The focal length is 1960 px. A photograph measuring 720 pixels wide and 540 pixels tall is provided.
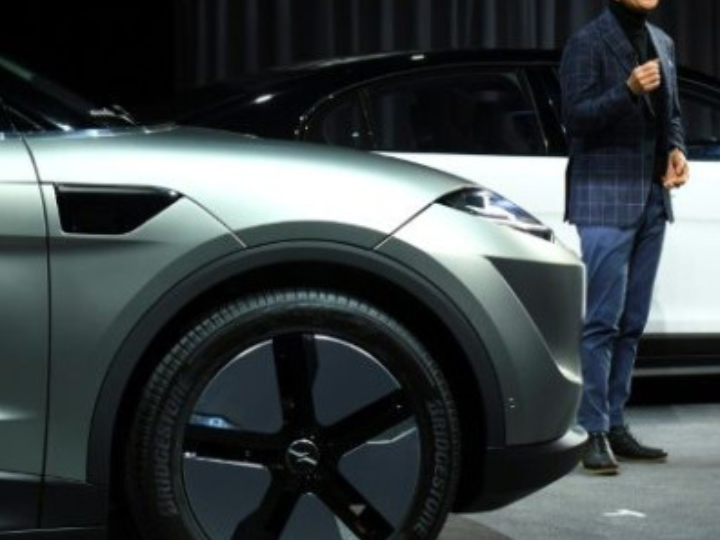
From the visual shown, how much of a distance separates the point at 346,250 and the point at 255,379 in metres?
0.34

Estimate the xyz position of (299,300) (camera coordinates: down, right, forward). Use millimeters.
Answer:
(67, -132, 4285)

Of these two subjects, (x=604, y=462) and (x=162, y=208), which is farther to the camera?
(x=604, y=462)

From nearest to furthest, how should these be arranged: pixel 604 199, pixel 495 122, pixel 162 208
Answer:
pixel 162 208
pixel 604 199
pixel 495 122

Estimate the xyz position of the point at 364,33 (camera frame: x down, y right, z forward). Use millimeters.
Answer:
(-1385, 26, 11462)

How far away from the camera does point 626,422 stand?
710 cm

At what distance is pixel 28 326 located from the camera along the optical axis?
410 centimetres

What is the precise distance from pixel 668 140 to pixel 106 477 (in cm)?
266

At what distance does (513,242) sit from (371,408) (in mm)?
514

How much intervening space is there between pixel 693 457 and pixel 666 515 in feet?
3.59

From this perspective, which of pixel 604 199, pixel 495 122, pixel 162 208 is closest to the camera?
pixel 162 208

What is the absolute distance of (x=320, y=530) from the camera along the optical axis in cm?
435

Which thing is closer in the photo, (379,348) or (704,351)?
(379,348)

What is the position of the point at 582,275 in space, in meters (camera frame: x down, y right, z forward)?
(0.01, 0.53, 4.65)

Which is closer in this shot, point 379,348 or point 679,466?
point 379,348

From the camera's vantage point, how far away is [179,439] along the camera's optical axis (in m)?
4.23

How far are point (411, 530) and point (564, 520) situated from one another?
4.09 feet

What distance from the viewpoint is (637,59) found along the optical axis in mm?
6171

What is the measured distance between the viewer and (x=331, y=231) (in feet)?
14.0

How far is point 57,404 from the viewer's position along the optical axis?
4.14m

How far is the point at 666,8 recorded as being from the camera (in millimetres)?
13309

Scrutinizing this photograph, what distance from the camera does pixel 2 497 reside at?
13.6 feet

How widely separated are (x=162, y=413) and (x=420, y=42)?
768 centimetres
